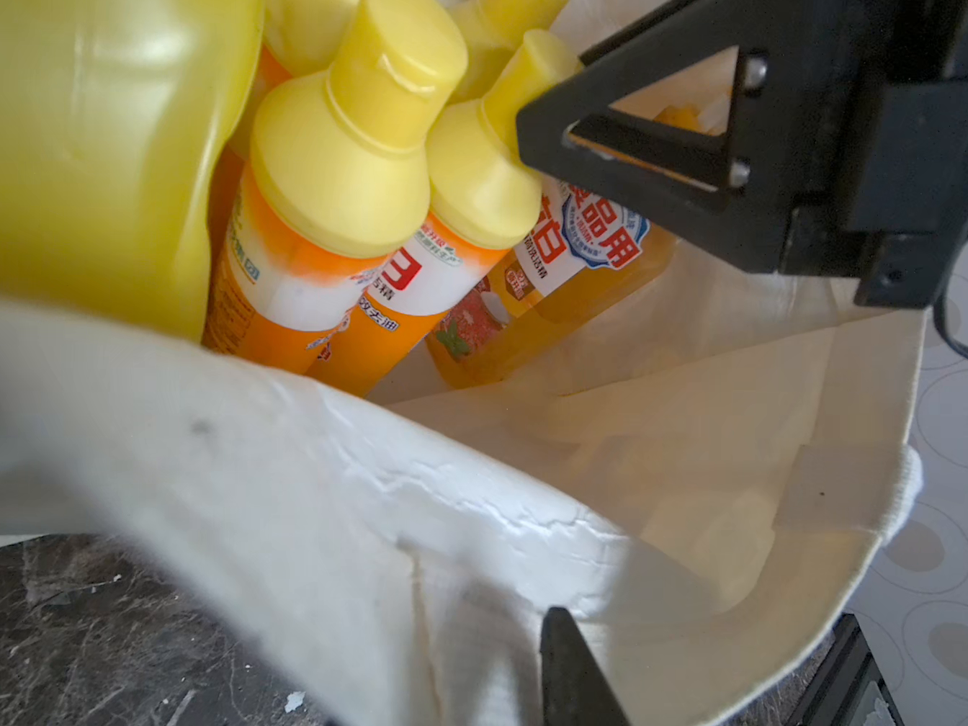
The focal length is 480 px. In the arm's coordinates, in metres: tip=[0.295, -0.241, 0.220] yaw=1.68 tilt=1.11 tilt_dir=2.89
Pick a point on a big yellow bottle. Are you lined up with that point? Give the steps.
Big yellow bottle: at (332, 202)
Going straight down, the gripper lands at: (473, 635)
Gap right in the picture ≈ -0.040 m
Gap up in the picture ≈ 0.096 m
Picture right, in the arm's axes = (cos(yaw), sin(yaw)) = (cos(1.68), sin(1.68)) = (-0.109, 0.994)
Picture up, in the arm's axes = (-sin(yaw), cos(yaw)) = (-0.994, -0.109)
Move = gap right * picture right + gap up * picture up = -0.040 * (-0.109, 0.994) + 0.096 * (-0.994, -0.109) = (-0.091, -0.050) m
Target = tip + move = (0.295, -0.241) + (-0.091, -0.050) = (0.204, -0.291) m
Length of the move = sqrt((-0.091)^2 + (-0.050)^2) = 0.104 m
Lined up (within 0.02 m)? 0.104 >= 0.02, so no
